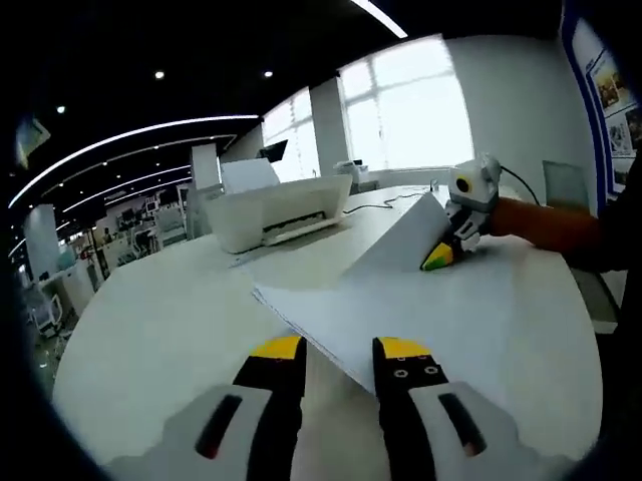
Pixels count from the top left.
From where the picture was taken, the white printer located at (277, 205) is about 53.3 centimetres away.
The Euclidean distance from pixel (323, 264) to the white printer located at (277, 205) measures 25.3 centimetres.
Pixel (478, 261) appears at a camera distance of 27.1 centimetres.
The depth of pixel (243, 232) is 47.1 centimetres.
